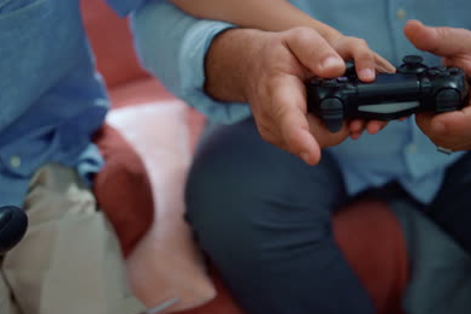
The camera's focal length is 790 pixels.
Guess the length of the black game controller @ (x=388, y=93). [cm] Answer in a sentence.
That's around 14.4 cm.
I want to know how far the black game controller @ (x=388, y=93) is from the camera. [cm] Tell me briefly.
70.2 cm, roughly.
depth of the shirt cuff @ (x=198, y=73)
[cm] Tell me briefly.
About 86.1 cm.
